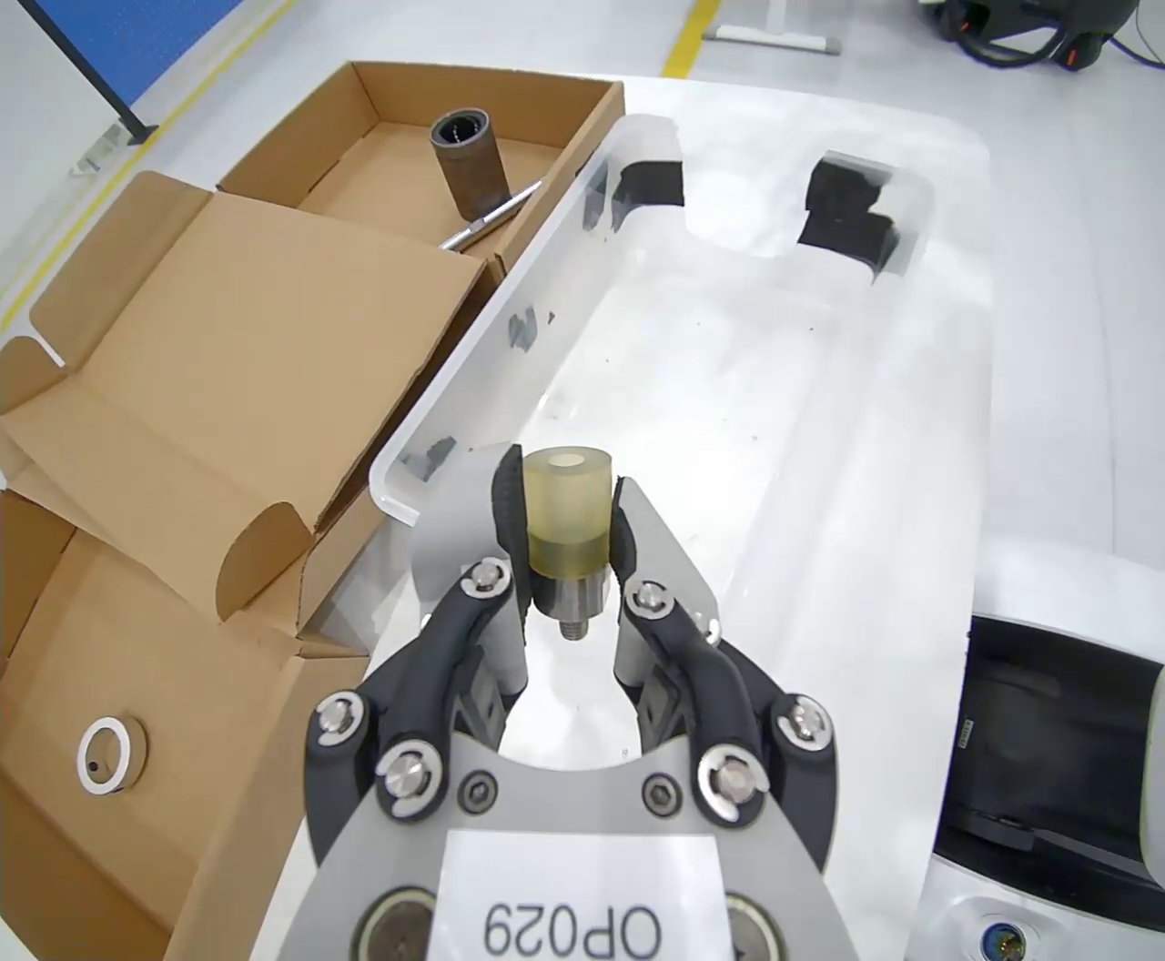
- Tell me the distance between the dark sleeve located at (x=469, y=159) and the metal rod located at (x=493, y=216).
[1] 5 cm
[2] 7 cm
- 1
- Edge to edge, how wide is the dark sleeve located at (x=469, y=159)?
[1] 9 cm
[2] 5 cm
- 2
